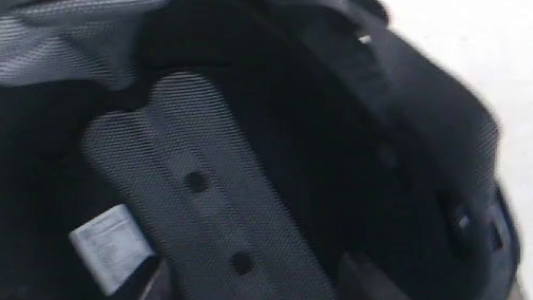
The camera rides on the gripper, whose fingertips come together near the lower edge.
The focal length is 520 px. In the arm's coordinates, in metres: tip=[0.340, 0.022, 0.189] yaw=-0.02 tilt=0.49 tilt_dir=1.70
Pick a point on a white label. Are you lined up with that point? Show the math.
White label: pixel (117, 243)
Going straight down, the gripper lands at: (273, 249)
Offset right in the picture ≈ -0.082 m
Offset up in the picture ≈ 0.003 m
Picture right, in the arm's axes = (cos(yaw), sin(yaw)) = (cos(-0.02), sin(-0.02)) = (1.000, -0.020)
Picture up, in the arm's axes = (-sin(yaw), cos(yaw)) = (0.020, 1.000)
Move = offset right · picture right + offset up · picture up = -0.082 · (1.000, -0.020) + 0.003 · (0.020, 1.000) = (-0.082, 0.005) m
Goal = tip + move = (0.340, 0.022) + (-0.082, 0.005) = (0.258, 0.027) m
Distance to move = √((-0.082)² + 0.005²) = 0.082 m
Lined up (within 0.02 m)? 0.082 ≥ 0.02, so no
